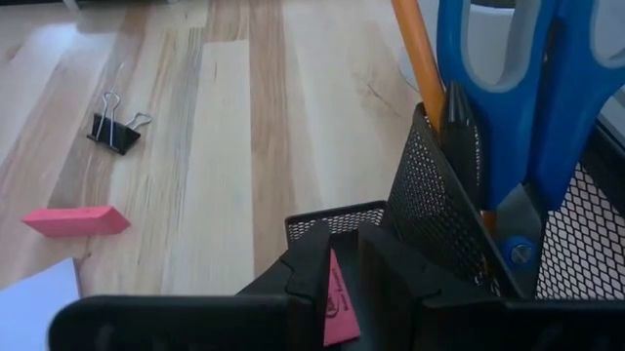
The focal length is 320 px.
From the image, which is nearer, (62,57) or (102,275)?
(102,275)

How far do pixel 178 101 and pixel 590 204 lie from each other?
0.984 feet

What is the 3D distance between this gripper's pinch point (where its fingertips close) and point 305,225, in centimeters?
4.7

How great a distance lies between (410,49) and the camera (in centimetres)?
10.0

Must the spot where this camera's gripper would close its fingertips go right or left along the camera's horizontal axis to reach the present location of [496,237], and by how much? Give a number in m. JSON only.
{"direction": "right", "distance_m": 0.049}

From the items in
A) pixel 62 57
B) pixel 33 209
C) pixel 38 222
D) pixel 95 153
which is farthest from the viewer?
pixel 62 57

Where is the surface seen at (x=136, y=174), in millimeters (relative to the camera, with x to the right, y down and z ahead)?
(-121, -2, 215)

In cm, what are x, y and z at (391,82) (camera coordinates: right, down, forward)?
(6.5, -8.0, 26.7)

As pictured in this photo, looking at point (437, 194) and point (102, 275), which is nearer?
point (437, 194)

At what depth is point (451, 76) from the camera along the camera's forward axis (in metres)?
0.095

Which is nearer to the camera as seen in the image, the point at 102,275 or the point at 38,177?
the point at 102,275

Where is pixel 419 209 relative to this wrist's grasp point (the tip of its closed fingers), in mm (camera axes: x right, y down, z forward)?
(30, -6, 12)

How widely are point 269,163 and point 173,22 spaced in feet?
0.706

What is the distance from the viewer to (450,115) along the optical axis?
0.312ft

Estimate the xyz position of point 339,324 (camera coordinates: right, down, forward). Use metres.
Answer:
(0.012, 0.070, 0.151)

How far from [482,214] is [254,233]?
12.7cm

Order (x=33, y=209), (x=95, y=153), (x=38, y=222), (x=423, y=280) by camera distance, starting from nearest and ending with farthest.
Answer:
(x=423, y=280) < (x=38, y=222) < (x=33, y=209) < (x=95, y=153)

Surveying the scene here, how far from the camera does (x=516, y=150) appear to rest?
0.097 metres

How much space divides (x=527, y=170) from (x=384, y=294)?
0.064 metres

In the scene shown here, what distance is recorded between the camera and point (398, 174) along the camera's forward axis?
0.447ft

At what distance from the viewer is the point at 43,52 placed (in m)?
0.297

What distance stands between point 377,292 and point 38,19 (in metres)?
0.436

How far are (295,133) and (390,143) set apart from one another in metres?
0.069

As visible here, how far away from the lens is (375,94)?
0.259 metres

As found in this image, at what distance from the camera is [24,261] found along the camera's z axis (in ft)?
0.591

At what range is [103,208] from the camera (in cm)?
17.7

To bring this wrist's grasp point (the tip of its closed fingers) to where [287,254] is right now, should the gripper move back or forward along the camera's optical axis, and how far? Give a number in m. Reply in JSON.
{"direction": "back", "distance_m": 0.031}
